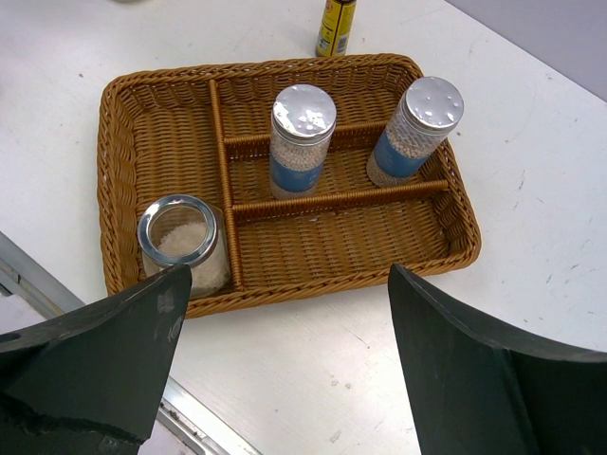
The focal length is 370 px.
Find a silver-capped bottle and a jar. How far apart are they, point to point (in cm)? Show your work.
Silver-capped bottle: at (304, 113), depth ≈ 32.8 cm
Jar: at (429, 111), depth ≈ 34.3 cm
Gap in the image plane ≈ 11.5 cm
Depth gap = 34.3 - 32.8 = 1.5 cm
Straight-line distance = √(gap in the image plane² + depth gap²) = √(11.5² + 1.5²) = 11.6 cm
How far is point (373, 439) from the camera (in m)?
0.391
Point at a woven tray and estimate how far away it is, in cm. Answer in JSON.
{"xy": [186, 130], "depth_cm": 47.9}
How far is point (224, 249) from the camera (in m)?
0.360
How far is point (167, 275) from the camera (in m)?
0.131
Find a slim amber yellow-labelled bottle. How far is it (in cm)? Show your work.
Pixel: (338, 16)
Edge pixels: (320, 24), (349, 31)
Size in pixels = √((349 - 320)² + (31 - 24)²) = 30 px
True size ≈ 3.9 cm
Distance = focal length × true size / size in pixels = 370 × 3.9 / 30 = 48.1 cm
